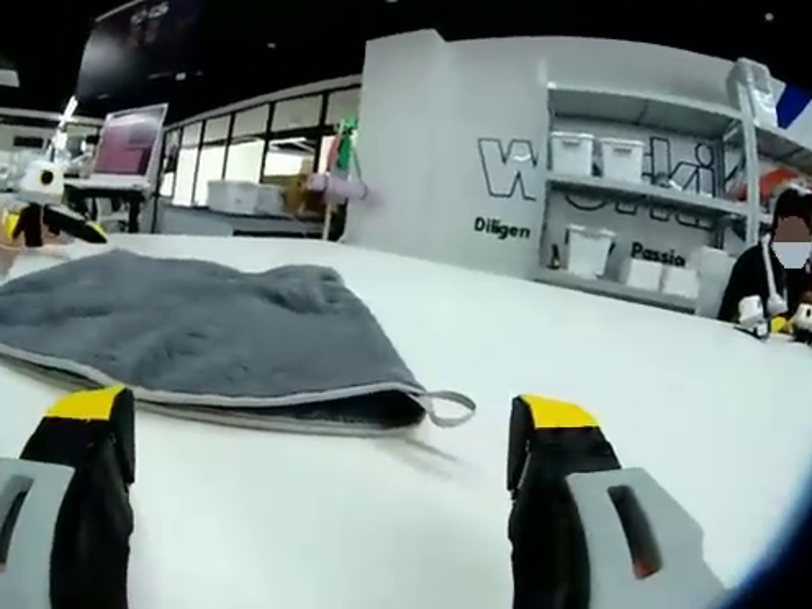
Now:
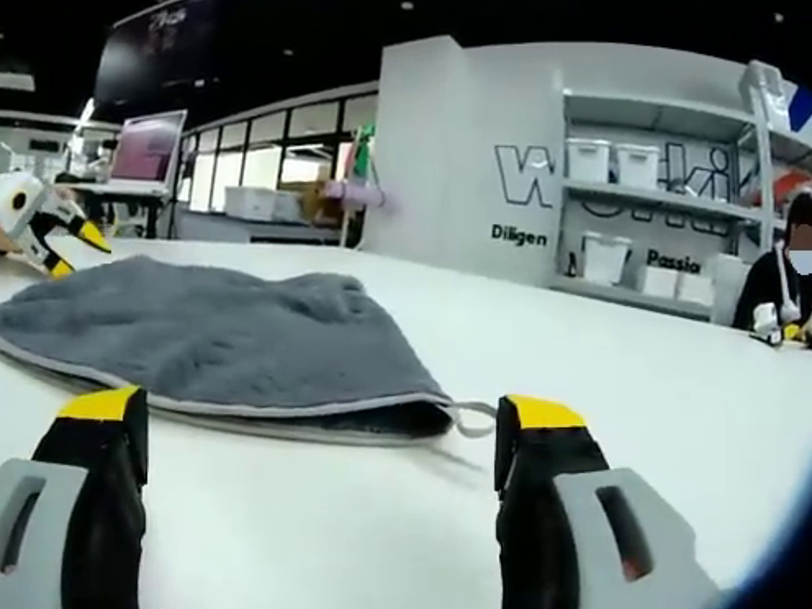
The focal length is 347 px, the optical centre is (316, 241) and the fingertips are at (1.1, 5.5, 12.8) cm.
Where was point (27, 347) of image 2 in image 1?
[5, 341]
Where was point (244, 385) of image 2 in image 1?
[217, 375]
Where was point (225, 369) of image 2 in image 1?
[197, 359]
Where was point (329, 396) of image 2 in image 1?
[302, 386]
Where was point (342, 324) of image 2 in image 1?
[319, 315]
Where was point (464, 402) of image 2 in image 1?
[437, 391]
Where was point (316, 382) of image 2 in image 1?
[289, 372]
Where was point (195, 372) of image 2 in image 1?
[168, 362]
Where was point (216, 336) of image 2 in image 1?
[192, 327]
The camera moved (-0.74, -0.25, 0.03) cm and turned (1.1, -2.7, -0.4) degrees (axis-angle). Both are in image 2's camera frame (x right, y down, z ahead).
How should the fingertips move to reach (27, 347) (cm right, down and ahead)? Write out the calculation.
Match in image 1: (5, 341)
Lens distortion: too large to triangulate
Depth by eye ~ 15.5 cm
Right of the camera ~ -18.4 cm
Down from the camera ~ 6.8 cm
Offset = (right, down, depth) - fingertips = (-18.4, 6.8, 15.5) - (1.1, 5.5, 12.8) = (-19.5, 1.3, 2.7) cm
Would the fingertips close on that exact spot? no
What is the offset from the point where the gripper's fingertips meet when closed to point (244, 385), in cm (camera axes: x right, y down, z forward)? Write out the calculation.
Match in image 1: (217, 375)
Lens distortion: too large to triangulate
Depth by eye ~ 18.3 cm
Right of the camera ~ -4.1 cm
Down from the camera ~ 8.2 cm
Offset = (right, down, depth) - fingertips = (-4.1, 8.2, 18.3) - (1.1, 5.5, 12.8) = (-5.2, 2.7, 5.5) cm
Would the fingertips close on that exact spot? no
